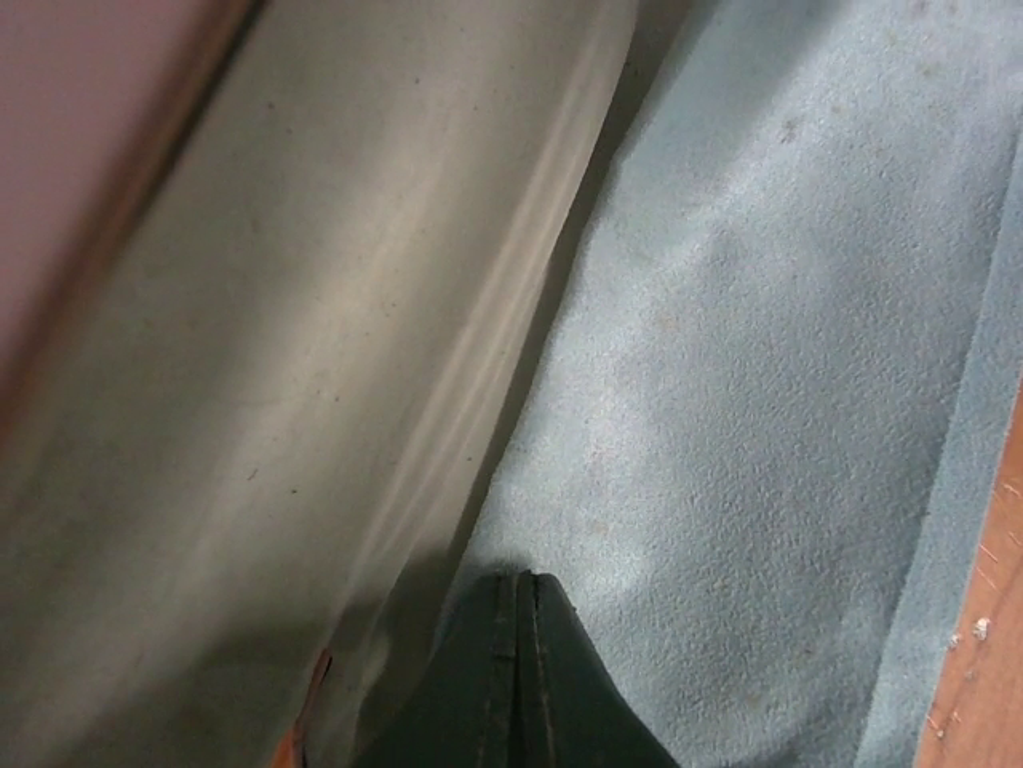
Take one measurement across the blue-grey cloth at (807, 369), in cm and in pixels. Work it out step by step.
Real span ≈ 6.9 cm
Endpoints: (567, 295), (1004, 431)
Apparent span = √((1004 − 567)² + (431 − 295)²) = 458 px
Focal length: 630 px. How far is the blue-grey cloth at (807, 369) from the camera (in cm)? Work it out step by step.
Distance from the camera = focal length × real span ÷ apparent span = 630 × 6.9 ÷ 458 = 9.5 cm
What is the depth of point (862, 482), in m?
0.093
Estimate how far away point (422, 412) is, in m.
0.090
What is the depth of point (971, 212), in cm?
10.0
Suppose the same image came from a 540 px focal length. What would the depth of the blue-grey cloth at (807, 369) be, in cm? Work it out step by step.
Distance from the camera = focal length × real span ÷ apparent span = 540 × 6.9 ÷ 458 = 8.1 cm
